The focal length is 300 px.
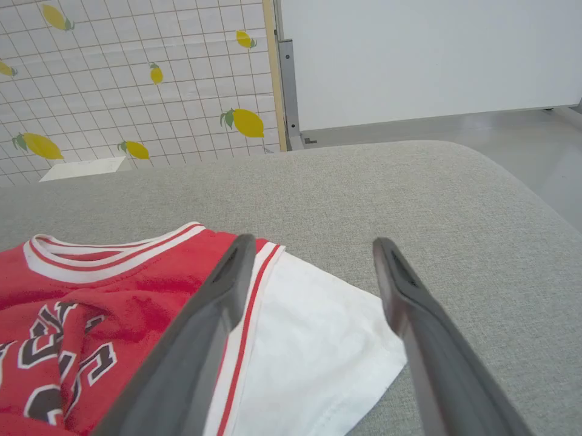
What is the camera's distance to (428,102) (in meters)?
1.045

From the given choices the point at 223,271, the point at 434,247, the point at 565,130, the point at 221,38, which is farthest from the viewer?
the point at 565,130

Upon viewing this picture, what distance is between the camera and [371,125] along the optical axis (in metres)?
1.102

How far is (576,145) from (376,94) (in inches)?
28.35

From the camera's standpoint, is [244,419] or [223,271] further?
[244,419]

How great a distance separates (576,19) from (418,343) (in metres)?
1.383

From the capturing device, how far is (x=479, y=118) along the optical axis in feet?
3.685

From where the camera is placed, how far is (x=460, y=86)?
1.013 m

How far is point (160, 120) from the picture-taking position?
835mm

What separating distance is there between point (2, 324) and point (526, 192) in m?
0.483

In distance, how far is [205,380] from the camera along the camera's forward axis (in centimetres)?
6.5

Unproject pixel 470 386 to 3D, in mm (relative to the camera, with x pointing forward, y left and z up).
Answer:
(57, -35, -33)

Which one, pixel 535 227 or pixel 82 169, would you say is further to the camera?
pixel 82 169

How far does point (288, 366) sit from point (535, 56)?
1.307 meters

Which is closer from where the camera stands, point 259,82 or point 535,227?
point 535,227

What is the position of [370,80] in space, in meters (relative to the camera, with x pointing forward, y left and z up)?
(0.984, -0.266, 0.458)

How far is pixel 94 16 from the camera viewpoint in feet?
2.185

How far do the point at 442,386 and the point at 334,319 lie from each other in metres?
0.152

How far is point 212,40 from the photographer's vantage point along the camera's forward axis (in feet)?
2.358

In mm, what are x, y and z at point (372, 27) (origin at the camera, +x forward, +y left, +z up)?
(881, -247, 575)

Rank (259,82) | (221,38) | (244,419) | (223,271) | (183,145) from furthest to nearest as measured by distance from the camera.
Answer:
(183,145)
(259,82)
(221,38)
(244,419)
(223,271)

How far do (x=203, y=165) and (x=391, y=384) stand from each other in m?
0.326

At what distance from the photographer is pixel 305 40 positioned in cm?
89.2
